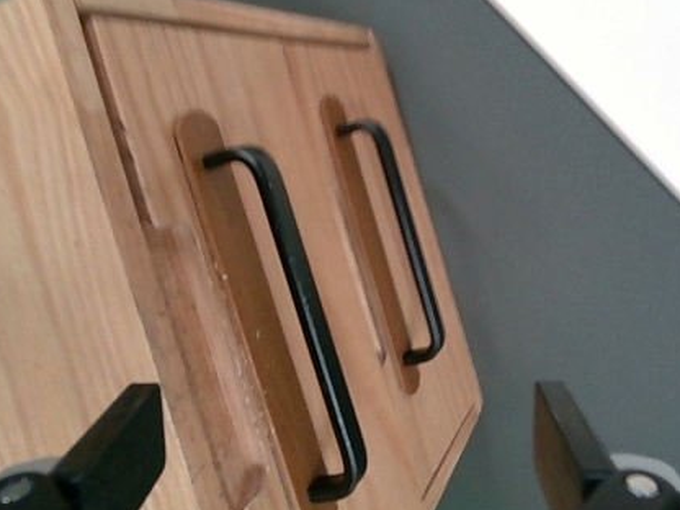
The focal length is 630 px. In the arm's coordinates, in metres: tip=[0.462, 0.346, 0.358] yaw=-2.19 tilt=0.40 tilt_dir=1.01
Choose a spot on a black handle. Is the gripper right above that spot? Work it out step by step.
Black handle: pixel (329, 487)
Spot straight below the gripper: (559, 174)
Gap right in the image ≈ -0.063 m
Gap up in the image ≈ -0.110 m
Image right, in the arm's axes = (cos(yaw), sin(yaw)) = (cos(-2.19), sin(-2.19)) = (-0.580, -0.814)
Image up, in the arm's axes = (-sin(yaw), cos(yaw)) = (0.814, -0.580)
Move = gap right × image right + gap up × image up = -0.063 × (-0.580, -0.814) + (-0.110) × (0.814, -0.580) = (-0.053, 0.115) m
Target = tip + move = (0.462, 0.346) + (-0.053, 0.115) = (0.409, 0.461) m
Length of the move = √((-0.053)² + 0.115²) = 0.127 m
Lined up (within 0.02 m)? 0.127 ≥ 0.02, so no
